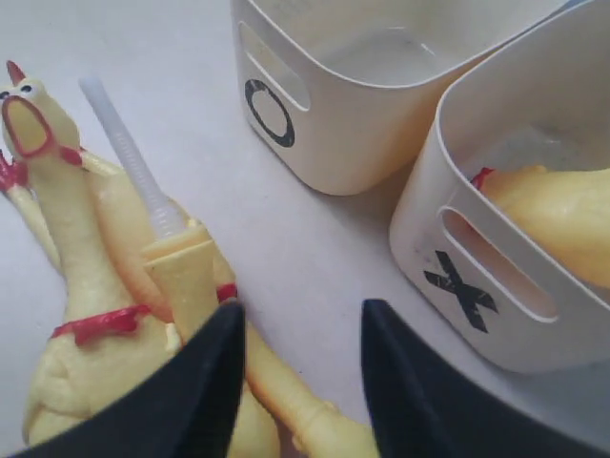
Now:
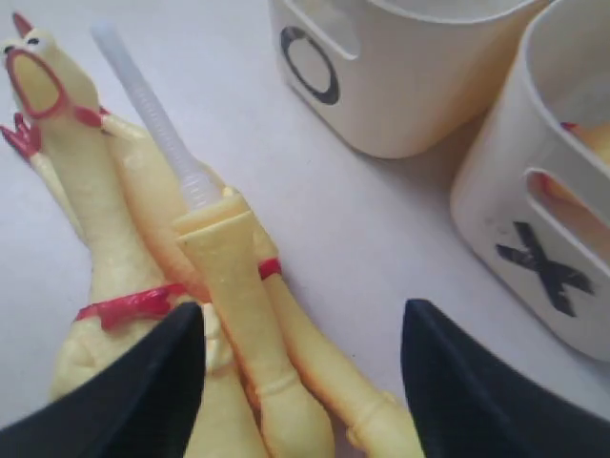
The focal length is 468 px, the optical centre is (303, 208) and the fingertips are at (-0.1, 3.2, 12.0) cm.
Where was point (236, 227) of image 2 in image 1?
[198, 254]
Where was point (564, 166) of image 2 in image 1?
[467, 206]
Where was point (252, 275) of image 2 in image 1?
[210, 297]
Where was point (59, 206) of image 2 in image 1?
[33, 235]
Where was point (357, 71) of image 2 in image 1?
[309, 121]
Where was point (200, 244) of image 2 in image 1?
[166, 269]
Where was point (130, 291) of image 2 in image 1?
[101, 311]
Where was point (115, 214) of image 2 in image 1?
[90, 242]
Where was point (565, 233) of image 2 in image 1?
[473, 260]
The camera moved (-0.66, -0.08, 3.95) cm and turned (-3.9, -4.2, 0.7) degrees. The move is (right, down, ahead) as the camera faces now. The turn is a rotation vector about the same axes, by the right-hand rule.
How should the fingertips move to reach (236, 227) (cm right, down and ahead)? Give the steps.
Match in image 1: (198, 254)
Lens distortion: small
Without the rotation = (198, 254) rotated by (3.9, 4.2, -0.7) degrees = (234, 223)
Shift in y = 223 - 227 = -4 px, too small to triangulate
Depth by eye ≈ 21.6 cm
Right of the camera = (x - centre x) · depth / focal length = (236 - 303) · 21.6 / 468 = -3.1 cm
Down from the camera = (y - centre y) · depth / focal length = (227 - 208) · 21.6 / 468 = 0.9 cm
Offset = (right, down, depth) - fingertips = (-3.1, 0.9, 21.6) - (-0.1, 3.2, 12.0) = (-3.0, -2.3, 9.6) cm
Between the fingers? no
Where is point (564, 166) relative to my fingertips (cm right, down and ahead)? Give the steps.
Match in image 1: (467, 206)
Lens distortion: small
Without the rotation = (467, 206) rotated by (3.9, 4.2, -0.7) degrees = (507, 171)
Shift in x = 507 - 564 = -57 px
Pixels from centre = 507 - 303 = 204 px
Depth = (focal length · move right - pixels from centre · move ahead) / shift = (468 · (-0.66) - 204 · 3.95) / (-57) = (-308.88 - 805.8) / (-57) = -1114.68 / (-57) = 19.6 cm
Right of the camera = (x - centre x) · depth / focal length = (564 - 303) · 19.6 / 468 = 10.9 cm
Down from the camera = (y - centre y) · depth / focal length = (166 - 208) · 19.6 / 468 = -1.8 cm
Offset = (right, down, depth) - fingertips = (10.9, -1.8, 19.6) - (-0.1, 3.2, 12.0) = (11.0, -5.0, 7.6) cm
Between the fingers? no
